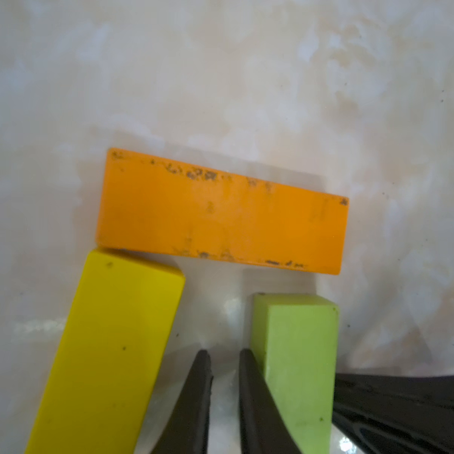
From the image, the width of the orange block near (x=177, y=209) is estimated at 27 millimetres.
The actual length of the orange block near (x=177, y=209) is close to 85 millimetres.
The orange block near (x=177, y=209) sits 80 millimetres from the camera.
